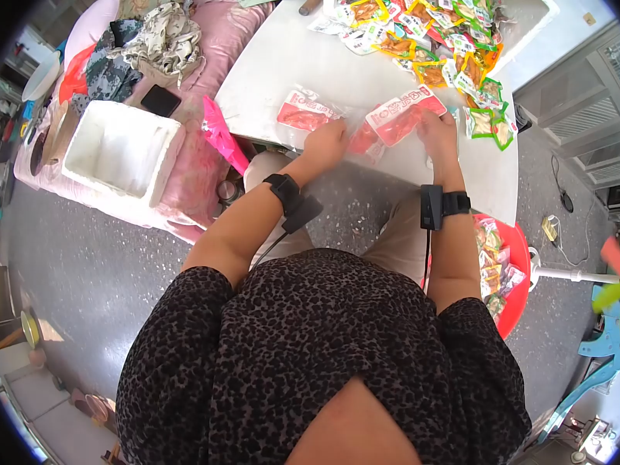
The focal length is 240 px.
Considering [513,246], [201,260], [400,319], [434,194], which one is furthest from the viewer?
[513,246]

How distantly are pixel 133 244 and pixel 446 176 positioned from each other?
1.229 m

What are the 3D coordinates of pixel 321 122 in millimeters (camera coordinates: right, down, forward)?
(21, -218, 434)

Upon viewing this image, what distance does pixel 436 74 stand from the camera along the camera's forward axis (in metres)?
0.436

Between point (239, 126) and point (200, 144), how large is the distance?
0.549 feet

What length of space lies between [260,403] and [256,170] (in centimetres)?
43.0

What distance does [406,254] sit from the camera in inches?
18.72

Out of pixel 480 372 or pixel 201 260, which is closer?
pixel 480 372

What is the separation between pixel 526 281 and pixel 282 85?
122.1cm

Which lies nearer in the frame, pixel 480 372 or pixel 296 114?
pixel 480 372

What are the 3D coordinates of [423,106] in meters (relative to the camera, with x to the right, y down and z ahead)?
(0.199, -0.226, 0.345)

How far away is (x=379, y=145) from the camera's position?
1.430ft

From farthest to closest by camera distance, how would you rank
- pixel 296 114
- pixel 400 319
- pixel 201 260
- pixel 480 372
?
pixel 296 114, pixel 201 260, pixel 400 319, pixel 480 372

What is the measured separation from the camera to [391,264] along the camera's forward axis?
49.0 centimetres

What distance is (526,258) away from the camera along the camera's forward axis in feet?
2.383

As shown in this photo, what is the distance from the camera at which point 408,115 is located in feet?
1.188

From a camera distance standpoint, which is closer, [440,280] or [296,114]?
[440,280]

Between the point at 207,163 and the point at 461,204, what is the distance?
2.011 feet

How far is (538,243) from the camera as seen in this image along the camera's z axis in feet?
2.941

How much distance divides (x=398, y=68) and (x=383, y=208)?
0.579 meters

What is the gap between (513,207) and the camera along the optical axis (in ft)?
1.444

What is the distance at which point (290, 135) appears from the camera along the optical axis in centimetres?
44.2

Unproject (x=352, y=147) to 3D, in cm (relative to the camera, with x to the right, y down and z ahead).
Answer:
(8.1, -16.6, 43.7)
